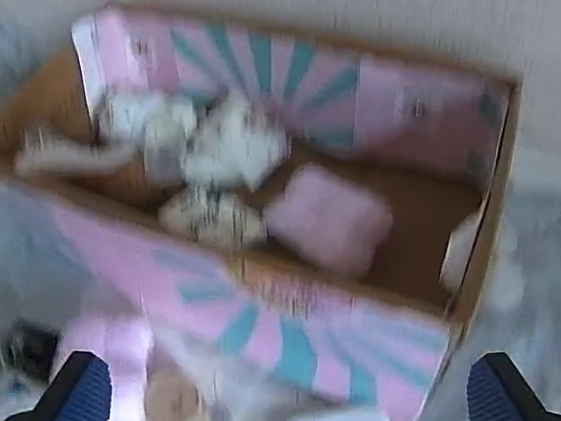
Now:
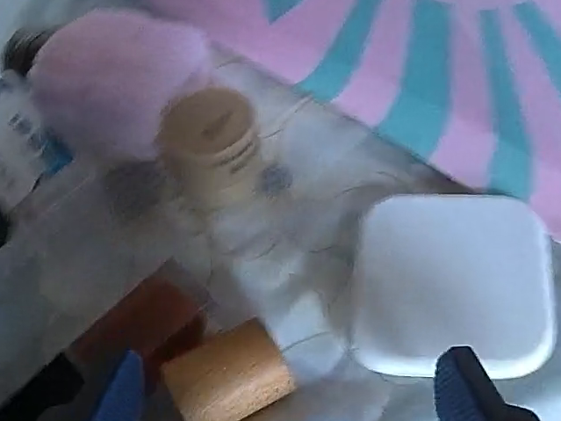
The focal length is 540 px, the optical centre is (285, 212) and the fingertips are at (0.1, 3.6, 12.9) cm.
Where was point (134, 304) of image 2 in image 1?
out of view
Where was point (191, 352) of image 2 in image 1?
out of view
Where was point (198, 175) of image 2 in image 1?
out of view
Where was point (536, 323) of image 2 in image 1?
out of view
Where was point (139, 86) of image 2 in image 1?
[120, 383]
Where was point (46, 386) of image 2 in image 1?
out of view
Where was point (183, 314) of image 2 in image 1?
out of view
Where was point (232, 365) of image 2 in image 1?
out of view
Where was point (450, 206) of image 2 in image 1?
out of view
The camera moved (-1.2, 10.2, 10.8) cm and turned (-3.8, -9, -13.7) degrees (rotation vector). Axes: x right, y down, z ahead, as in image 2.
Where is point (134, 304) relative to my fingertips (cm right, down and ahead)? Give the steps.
Same point in image 1: out of view, so can't triangulate
Depth by eye ≈ 14.8 cm
Right of the camera ≈ -4.3 cm
Down from the camera ≈ 2.6 cm
From the fingertips = (right, down, depth) − fingertips = (-4.3, 2.6, 14.8) − (0.1, 3.6, 12.9) = (-4.4, -1.0, 1.9) cm
Between the fingers? no
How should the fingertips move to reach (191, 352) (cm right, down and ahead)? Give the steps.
Same point in image 1: out of view, so can't triangulate
Depth by eye ≈ 14.0 cm
Right of the camera ≈ -2.5 cm
Down from the camera ≈ 3.8 cm
From the fingertips = (right, down, depth) − fingertips = (-2.5, 3.8, 14.0) − (0.1, 3.6, 12.9) = (-2.6, 0.2, 1.1) cm
Between the fingers? maybe
